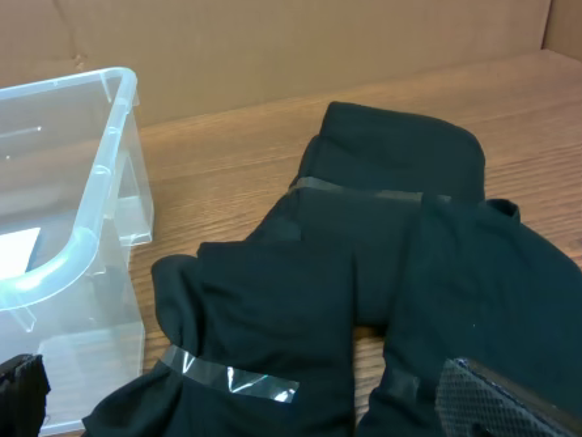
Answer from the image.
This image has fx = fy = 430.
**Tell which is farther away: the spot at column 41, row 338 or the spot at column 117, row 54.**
The spot at column 117, row 54.

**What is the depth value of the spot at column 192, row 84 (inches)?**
About 23.0 in.

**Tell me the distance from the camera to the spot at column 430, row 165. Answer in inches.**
About 14.7 in.

